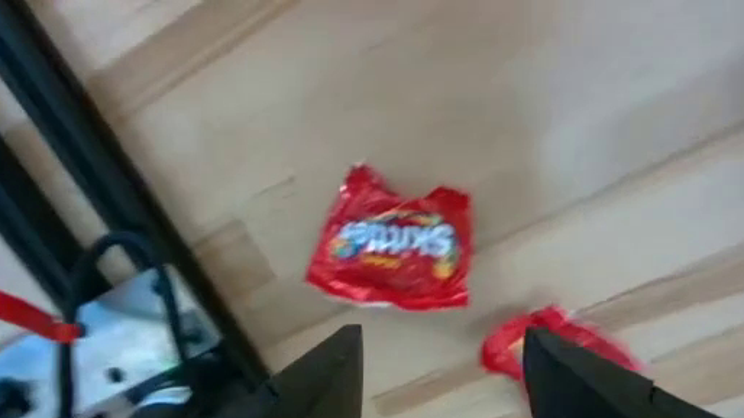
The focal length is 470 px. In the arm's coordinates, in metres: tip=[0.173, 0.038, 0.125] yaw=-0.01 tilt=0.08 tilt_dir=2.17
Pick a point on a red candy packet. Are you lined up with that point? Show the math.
Red candy packet: pixel (392, 252)
Spot straight below the gripper: (435, 237)
Gap right in the image ≈ -0.020 m
Gap up in the image ≈ -0.007 m
Image right, in the arm's axes = (cos(yaw), sin(yaw)) = (cos(-0.01), sin(-0.01)) = (1.000, -0.010)
Image up, in the arm's axes = (-sin(yaw), cos(yaw)) = (0.010, 1.000)
Move = gap right × image right + gap up × image up = -0.020 × (1.000, -0.010) + (-0.007) × (0.010, 1.000) = (-0.020, -0.007) m
Target = tip + move = (0.173, 0.038) + (-0.020, -0.007) = (0.153, 0.031) m
Distance to move = √((-0.020)² + (-0.007)²) = 0.021 m
Lined up (within 0.02 m)? 0.021 ≥ 0.02, so no
